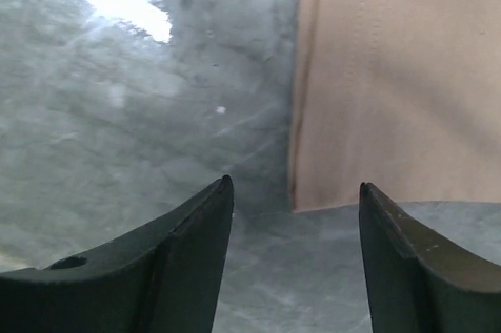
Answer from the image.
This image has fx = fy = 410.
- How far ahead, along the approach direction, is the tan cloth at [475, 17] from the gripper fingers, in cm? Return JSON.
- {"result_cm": 4}
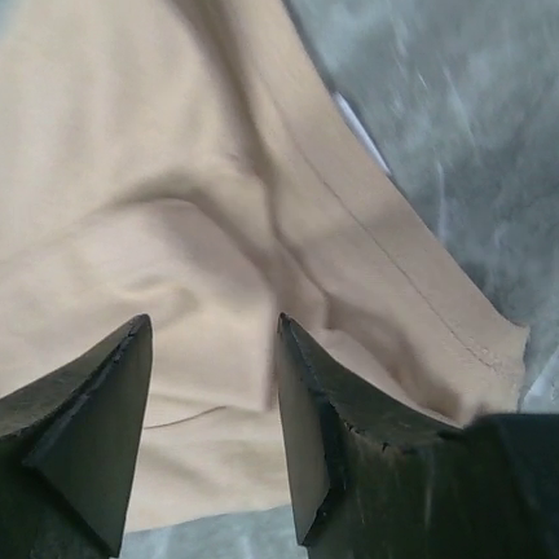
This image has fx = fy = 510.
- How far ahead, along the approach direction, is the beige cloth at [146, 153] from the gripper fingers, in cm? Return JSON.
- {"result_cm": 8}
